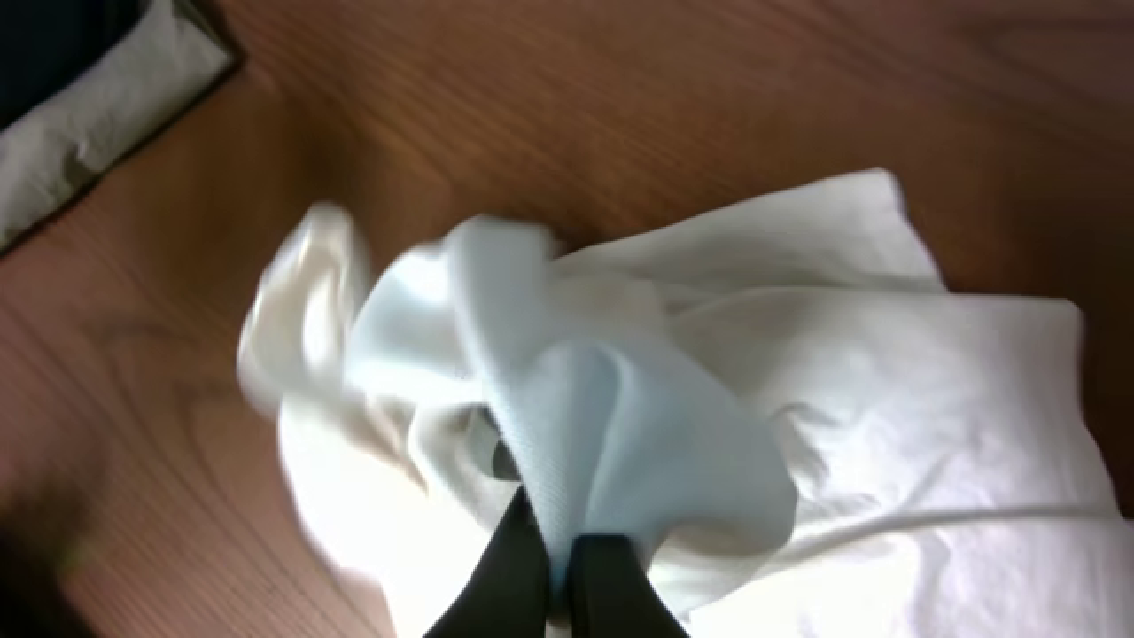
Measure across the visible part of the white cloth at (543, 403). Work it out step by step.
Real size ≈ 47.8 cm
Edge pixels: (256, 403), (1076, 403)
Apparent size = 1076 - 256 = 820 px
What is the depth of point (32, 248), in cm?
44.6
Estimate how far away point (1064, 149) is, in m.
0.323
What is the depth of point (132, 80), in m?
0.412
